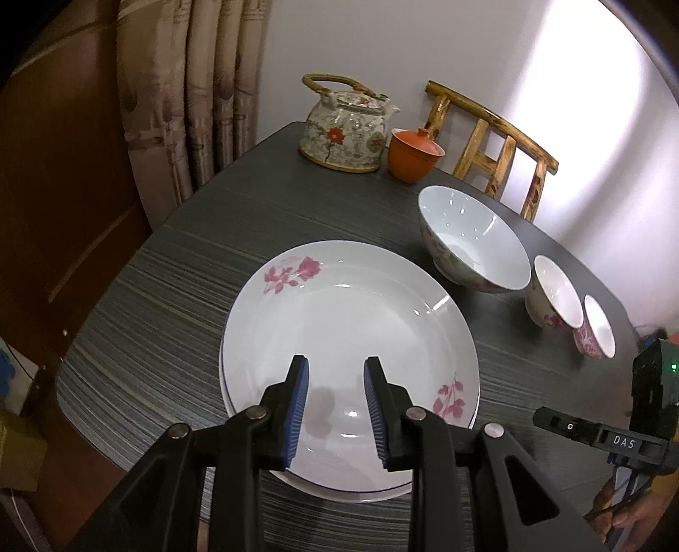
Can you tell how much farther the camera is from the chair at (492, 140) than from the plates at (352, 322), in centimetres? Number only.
30.0
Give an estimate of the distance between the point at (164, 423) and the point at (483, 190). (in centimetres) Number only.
78.7
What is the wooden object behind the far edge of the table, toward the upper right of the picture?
It is a wooden chair.
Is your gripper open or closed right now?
My gripper is open, with a gap between its two fingers.
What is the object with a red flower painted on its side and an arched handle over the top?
It is a teapot.
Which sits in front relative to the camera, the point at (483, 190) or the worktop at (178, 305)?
worktop at (178, 305)
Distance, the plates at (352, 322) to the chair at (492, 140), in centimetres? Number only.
64.5
